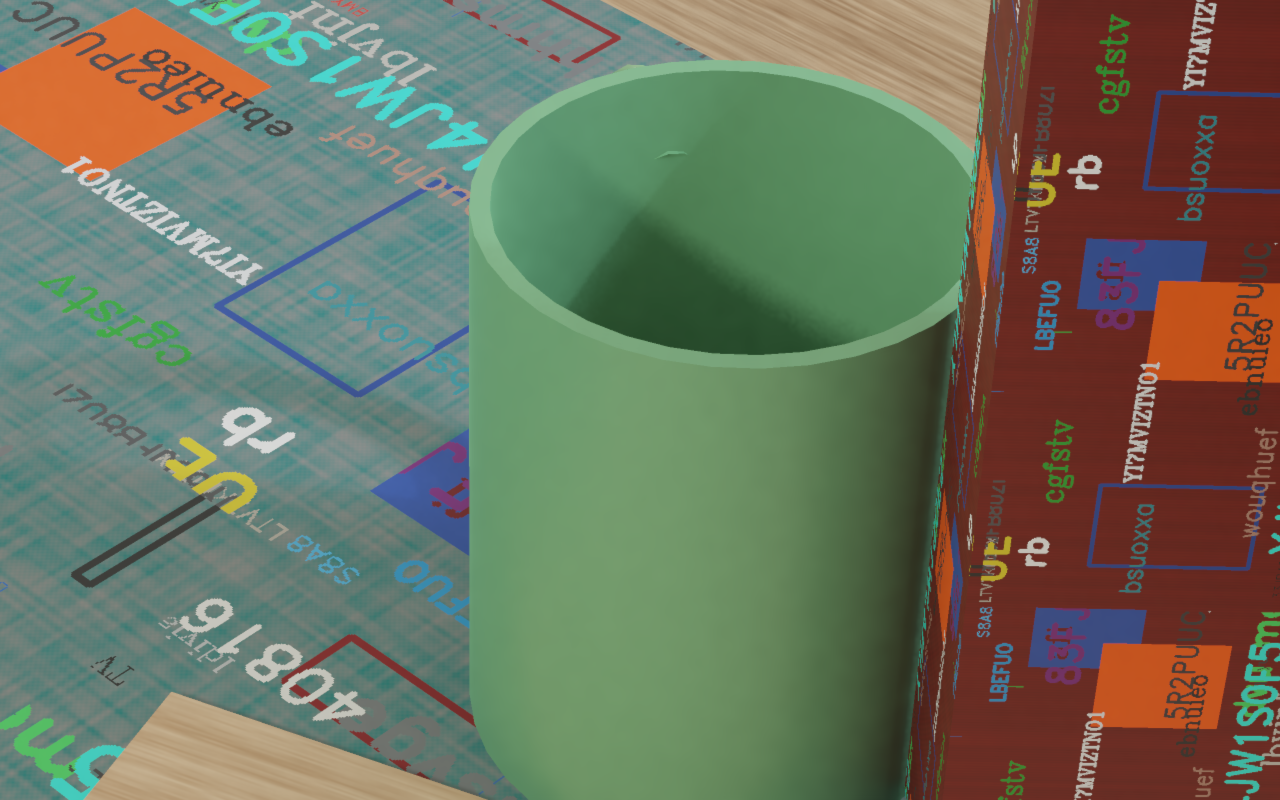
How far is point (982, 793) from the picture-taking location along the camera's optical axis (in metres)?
0.478

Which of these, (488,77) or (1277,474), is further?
(488,77)

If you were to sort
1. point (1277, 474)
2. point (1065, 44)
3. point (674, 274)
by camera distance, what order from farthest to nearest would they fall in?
point (674, 274)
point (1277, 474)
point (1065, 44)

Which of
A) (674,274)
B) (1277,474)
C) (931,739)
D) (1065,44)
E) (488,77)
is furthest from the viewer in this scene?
(488,77)

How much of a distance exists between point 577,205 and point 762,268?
0.115ft

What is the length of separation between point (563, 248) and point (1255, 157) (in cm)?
14.6

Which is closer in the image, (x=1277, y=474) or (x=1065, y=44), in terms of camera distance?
(x=1065, y=44)

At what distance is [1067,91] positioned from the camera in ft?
1.328

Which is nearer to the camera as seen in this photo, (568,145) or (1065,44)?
(1065,44)

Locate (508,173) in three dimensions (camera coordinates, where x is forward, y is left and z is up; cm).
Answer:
(50.5, 2.0, 3.4)

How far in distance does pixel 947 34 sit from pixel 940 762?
1540 mm

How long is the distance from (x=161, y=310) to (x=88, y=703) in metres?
0.105

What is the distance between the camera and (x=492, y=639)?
0.522 metres

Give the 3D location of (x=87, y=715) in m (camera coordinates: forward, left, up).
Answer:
(0.543, 0.088, -0.050)

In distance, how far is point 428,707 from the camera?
54.7 cm

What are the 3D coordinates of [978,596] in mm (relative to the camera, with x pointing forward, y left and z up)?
(455, -45, -26)

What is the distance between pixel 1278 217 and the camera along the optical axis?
0.416 m

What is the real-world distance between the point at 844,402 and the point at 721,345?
8.5 centimetres

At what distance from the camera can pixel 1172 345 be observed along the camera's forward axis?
429mm

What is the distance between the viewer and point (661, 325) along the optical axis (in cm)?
55.0

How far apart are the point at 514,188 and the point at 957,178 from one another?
0.066 metres

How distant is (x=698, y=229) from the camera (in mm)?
539

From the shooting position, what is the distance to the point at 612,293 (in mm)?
542
